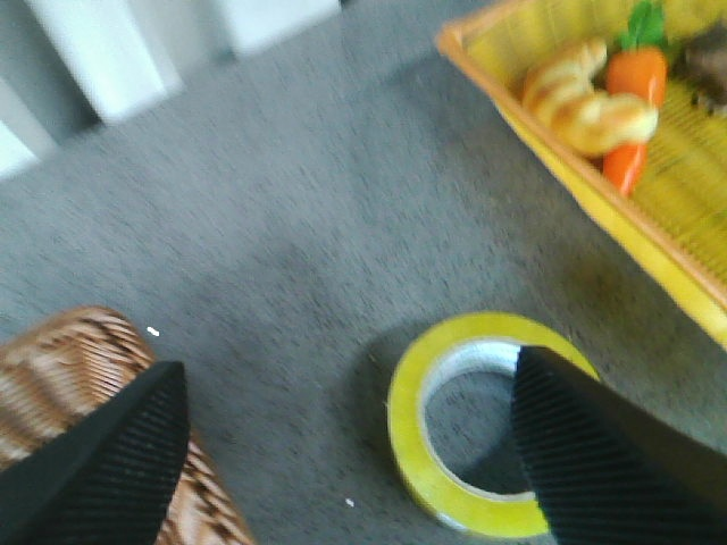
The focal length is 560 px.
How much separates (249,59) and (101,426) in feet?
1.568

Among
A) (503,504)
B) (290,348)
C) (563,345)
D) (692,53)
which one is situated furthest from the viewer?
(692,53)

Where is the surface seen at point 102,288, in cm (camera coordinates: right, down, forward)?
(-18.5, 2.9, 39.7)

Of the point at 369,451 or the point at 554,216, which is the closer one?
the point at 369,451

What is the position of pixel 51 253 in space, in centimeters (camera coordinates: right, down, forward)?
(-23.2, 0.5, 41.7)

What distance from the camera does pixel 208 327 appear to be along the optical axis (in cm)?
37.6

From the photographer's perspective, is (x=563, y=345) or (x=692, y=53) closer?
(x=563, y=345)

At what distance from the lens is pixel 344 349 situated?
364 mm

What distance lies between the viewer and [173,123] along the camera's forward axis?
48.2 cm

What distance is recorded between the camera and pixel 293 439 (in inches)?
13.11

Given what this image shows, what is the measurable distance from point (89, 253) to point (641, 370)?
38.2 centimetres

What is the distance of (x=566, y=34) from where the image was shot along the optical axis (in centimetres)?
42.0

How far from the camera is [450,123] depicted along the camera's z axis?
447 millimetres

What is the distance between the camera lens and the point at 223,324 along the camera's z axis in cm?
37.7

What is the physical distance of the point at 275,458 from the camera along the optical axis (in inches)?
12.89

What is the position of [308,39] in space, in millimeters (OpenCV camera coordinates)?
(-52, -194, 520)

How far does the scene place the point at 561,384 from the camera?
92 millimetres

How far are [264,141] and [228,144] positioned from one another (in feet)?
0.098

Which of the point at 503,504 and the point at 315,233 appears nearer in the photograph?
the point at 503,504

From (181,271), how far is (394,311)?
158 millimetres

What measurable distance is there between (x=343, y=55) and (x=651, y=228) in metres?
0.306

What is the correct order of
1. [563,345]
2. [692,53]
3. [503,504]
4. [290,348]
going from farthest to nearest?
1. [692,53]
2. [290,348]
3. [563,345]
4. [503,504]

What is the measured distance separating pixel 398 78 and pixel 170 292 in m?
0.257
